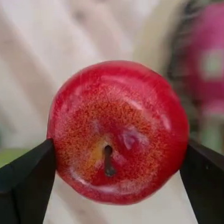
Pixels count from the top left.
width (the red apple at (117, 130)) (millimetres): 63
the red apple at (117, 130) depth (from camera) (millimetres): 88
